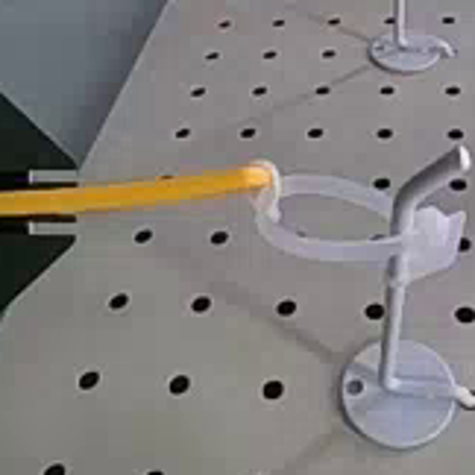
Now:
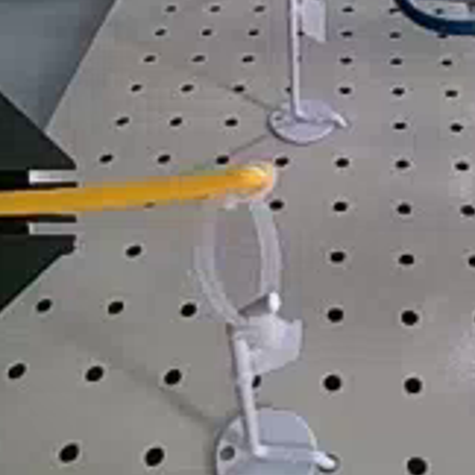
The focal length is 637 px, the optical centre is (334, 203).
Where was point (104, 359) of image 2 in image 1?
[209, 289]
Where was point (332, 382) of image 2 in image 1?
[465, 314]
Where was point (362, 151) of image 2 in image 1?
[473, 78]
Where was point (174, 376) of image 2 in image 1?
[288, 307]
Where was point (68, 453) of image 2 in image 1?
[178, 385]
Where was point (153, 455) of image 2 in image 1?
[272, 389]
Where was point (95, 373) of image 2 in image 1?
[201, 304]
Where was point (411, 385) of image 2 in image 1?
out of view
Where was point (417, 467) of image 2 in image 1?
out of view
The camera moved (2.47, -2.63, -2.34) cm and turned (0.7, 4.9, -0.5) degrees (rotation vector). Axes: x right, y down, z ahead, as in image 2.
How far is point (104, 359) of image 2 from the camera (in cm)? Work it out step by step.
In image 1: (209, 289)
Lens distortion: small
With the camera's turn undone = (209, 289) rotated by (-0.7, -4.9, 0.5) degrees = (150, 297)
Shift in y = 297 - 359 = -62 px
Pixels from centre = 297 - 203 = 94 px
Depth = (focal length * move down - pixels from centre * move ahead) / shift = (637 * (-2.63) - 94 * (-2.34)) / (-62) = (-1675.31 - (-219.96)) / (-62) = -1455.35 / (-62) = 23.5 cm
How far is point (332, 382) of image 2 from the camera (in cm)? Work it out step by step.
In image 1: (465, 314)
Lens distortion: small
With the camera's turn undone = (465, 314) rotated by (-0.7, -4.9, 0.5) degrees = (408, 321)
Shift in x = 408 - 332 = 76 px
Pixels from centre = 408 - 334 = 74 px
Depth = (focal length * move right - pixels from centre * move ahead) / shift = (637 * 2.47 - 74 * (-2.34)) / 76 = (1573.39 - (-173.16)) / 76 = 1746.55 / 76 = 23.0 cm
